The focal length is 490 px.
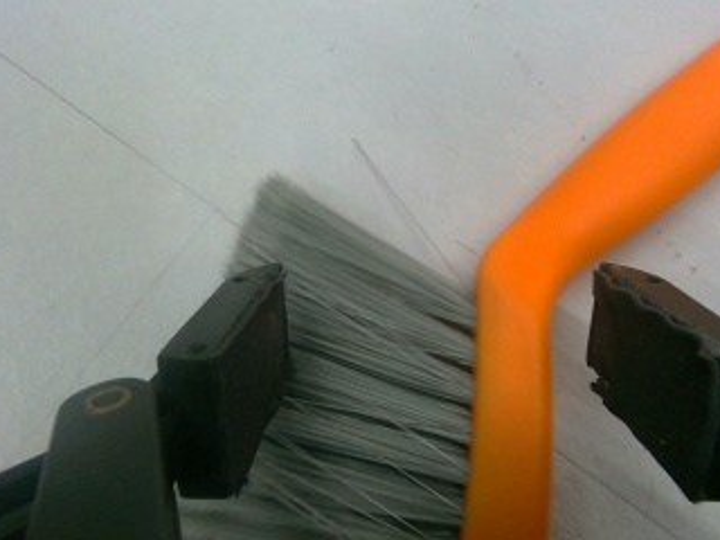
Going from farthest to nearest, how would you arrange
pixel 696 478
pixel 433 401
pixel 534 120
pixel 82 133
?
1. pixel 82 133
2. pixel 534 120
3. pixel 433 401
4. pixel 696 478

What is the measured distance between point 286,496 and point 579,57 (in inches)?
5.42

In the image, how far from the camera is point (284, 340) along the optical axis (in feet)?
0.320

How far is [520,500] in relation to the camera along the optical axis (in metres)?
0.086

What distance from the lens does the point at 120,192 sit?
15.0 centimetres

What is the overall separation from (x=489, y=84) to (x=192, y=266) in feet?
0.325

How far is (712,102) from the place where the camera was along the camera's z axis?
4.69 inches

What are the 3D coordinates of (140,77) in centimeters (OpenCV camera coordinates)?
(-7.0, -6.1, 16.0)

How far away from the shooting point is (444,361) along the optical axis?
0.101 metres

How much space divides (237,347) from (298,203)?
0.234 ft

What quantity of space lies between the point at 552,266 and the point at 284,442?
65 millimetres

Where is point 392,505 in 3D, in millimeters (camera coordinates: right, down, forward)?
(7, 46, 95)

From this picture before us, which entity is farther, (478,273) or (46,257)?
(46,257)

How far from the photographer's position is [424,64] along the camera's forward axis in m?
0.145

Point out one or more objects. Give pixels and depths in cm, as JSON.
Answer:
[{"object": "orange handle", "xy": [595, 203], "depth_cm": 11.7}]

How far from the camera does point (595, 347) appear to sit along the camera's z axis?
90mm

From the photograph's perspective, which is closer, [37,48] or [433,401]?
[433,401]

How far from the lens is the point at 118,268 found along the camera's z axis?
14.3 centimetres
